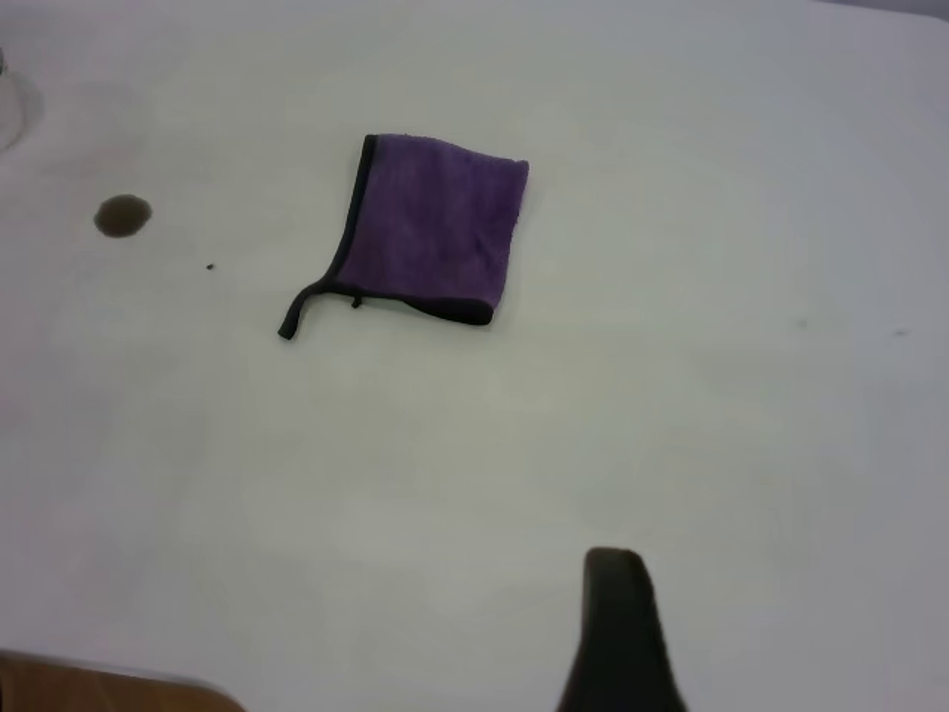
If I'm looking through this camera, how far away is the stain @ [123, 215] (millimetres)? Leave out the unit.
588
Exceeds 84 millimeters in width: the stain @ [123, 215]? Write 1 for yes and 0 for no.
0
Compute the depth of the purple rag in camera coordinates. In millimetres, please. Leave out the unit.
579
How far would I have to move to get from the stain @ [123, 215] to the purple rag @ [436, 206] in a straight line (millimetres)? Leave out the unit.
203
